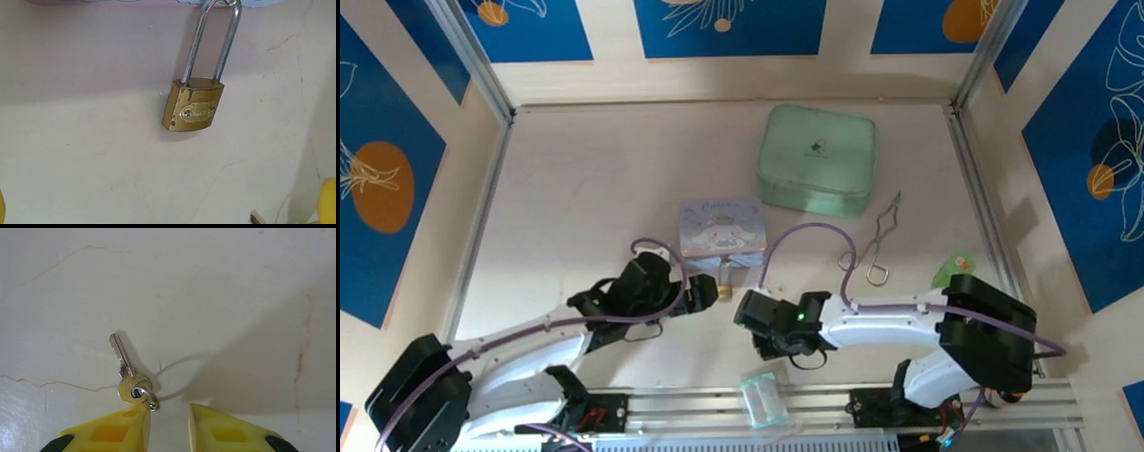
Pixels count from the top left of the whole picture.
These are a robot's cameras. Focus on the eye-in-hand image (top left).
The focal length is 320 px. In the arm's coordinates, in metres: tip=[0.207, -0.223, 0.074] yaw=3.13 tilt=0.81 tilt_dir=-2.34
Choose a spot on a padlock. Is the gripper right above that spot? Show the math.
Padlock: at (193, 112)
Going straight down, the gripper lands at: (81, 168)
Error right in the image ≈ 0.052 m
Error up in the image ≈ 0.025 m
Image right, in the arm's axes = (cos(yaw), sin(yaw)) = (cos(3.13), sin(3.13)) = (-1.000, 0.012)
Image up, in the arm's axes = (-sin(yaw), cos(yaw)) = (-0.012, -1.000)
Move = error right × image right + error up × image up = 0.052 × (-1.000, 0.012) + 0.025 × (-0.012, -1.000) = (-0.052, -0.024) m
New position = tip + move = (0.207, -0.223) + (-0.052, -0.024) = (0.155, -0.247) m
Length of the move = √((-0.052)² + (-0.024)²) = 0.057 m
Lined up (within 0.02 m)? 0.057 ≥ 0.02, so no
